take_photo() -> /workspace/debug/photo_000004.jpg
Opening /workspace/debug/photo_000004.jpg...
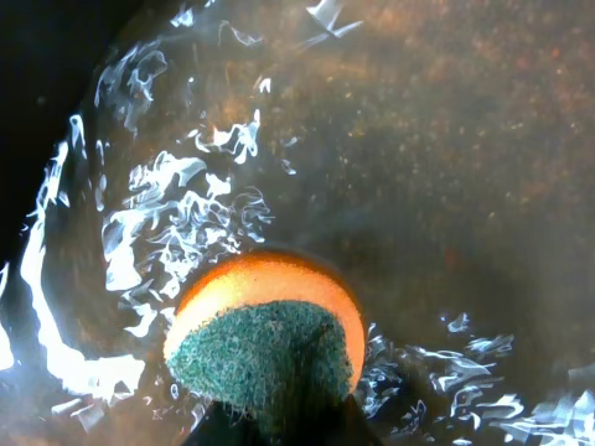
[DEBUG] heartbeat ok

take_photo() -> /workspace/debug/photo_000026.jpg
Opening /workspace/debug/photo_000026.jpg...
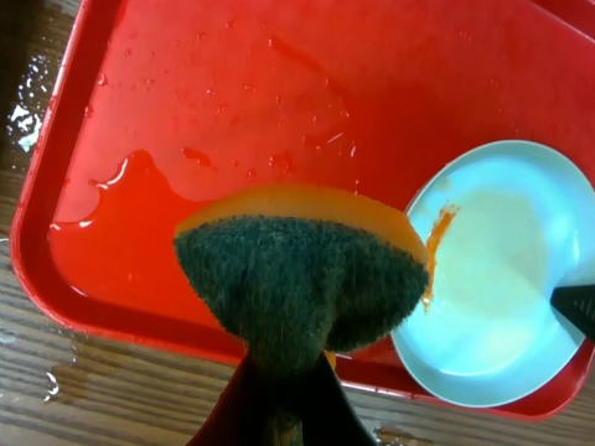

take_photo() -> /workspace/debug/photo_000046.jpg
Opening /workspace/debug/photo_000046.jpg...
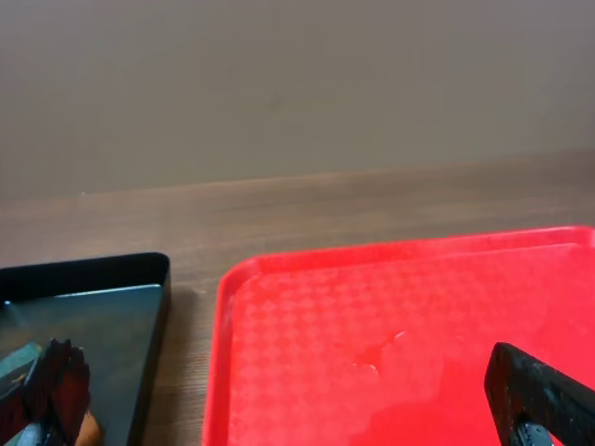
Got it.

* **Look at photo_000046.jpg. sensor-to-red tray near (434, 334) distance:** 321 millimetres
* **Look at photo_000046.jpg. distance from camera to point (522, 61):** 566 millimetres
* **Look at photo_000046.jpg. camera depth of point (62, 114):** 548 millimetres
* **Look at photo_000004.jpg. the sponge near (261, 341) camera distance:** 80 millimetres
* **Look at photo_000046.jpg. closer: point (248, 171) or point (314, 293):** point (314, 293)
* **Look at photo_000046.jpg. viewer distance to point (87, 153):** 577 millimetres
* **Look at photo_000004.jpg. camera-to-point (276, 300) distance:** 83 millimetres
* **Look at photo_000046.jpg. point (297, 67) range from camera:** 543 millimetres
